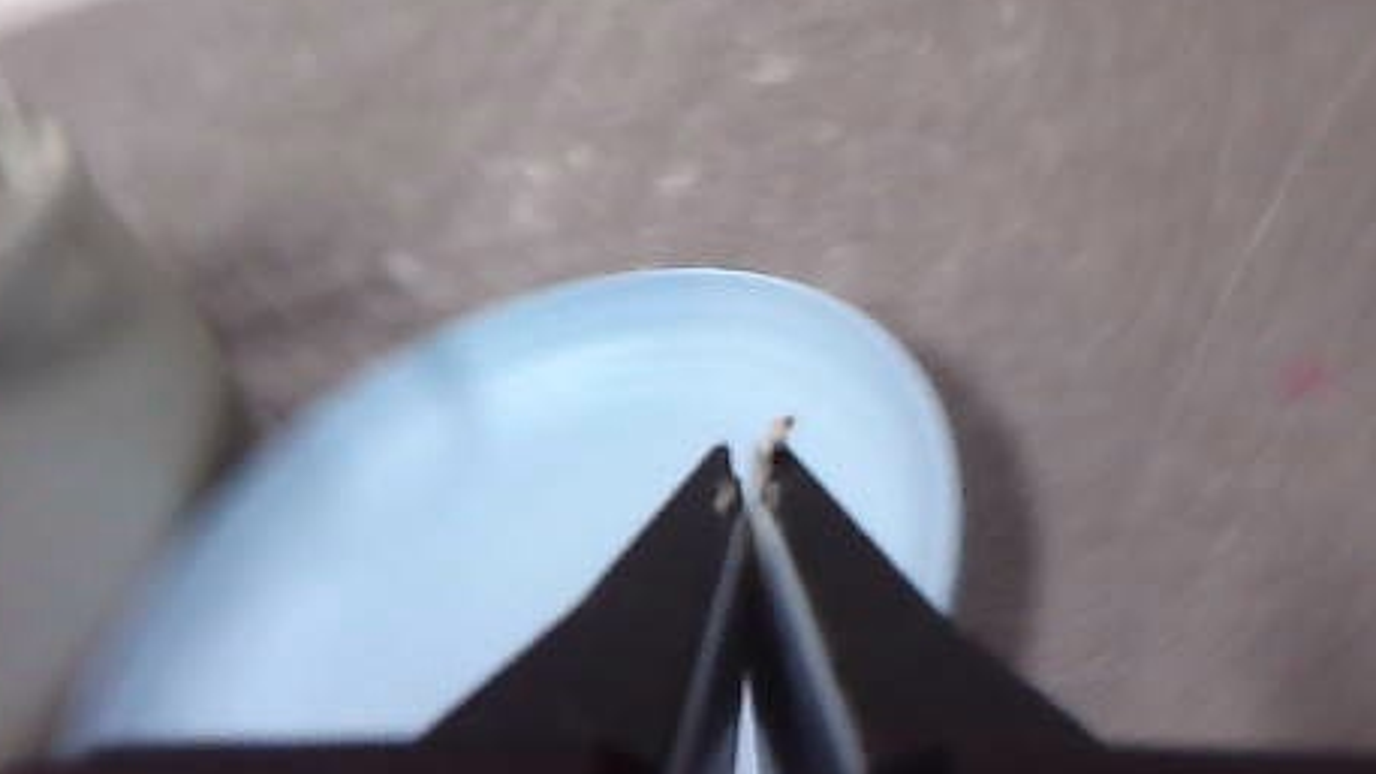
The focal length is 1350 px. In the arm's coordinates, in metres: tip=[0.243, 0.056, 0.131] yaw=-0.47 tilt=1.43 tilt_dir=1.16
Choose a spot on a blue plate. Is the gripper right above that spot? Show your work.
Blue plate: at (407, 537)
Where the gripper would land: below the image
Error right in the image ≈ -0.135 m
Error up in the image ≈ 0.151 m
Image right, in the arm's axes = (cos(yaw), sin(yaw)) = (cos(-0.47), sin(-0.47)) = (0.892, -0.453)
Image up, in the arm's axes = (-sin(yaw), cos(yaw)) = (0.453, 0.892)
Move = error right × image right + error up × image up = -0.135 × (0.892, -0.453) + 0.151 × (0.453, 0.892) = (-0.052, 0.196) m
New position = tip + move = (0.243, 0.056) + (-0.052, 0.196) = (0.191, 0.252) m
Distance to move = √((-0.052)² + 0.196²) = 0.203 m
Lined up (within 0.02 m)? 0.203 ≥ 0.02, so no
